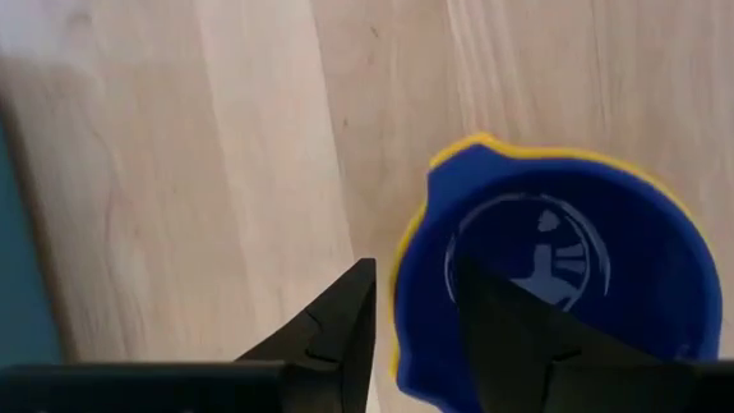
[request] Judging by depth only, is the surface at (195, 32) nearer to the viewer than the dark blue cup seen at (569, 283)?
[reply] no
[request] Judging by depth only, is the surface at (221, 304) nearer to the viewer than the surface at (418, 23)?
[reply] no
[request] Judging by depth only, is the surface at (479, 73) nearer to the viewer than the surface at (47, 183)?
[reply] yes
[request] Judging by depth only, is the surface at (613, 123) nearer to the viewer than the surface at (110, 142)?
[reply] yes
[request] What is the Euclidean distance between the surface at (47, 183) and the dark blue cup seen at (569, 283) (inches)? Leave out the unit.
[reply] 8.6
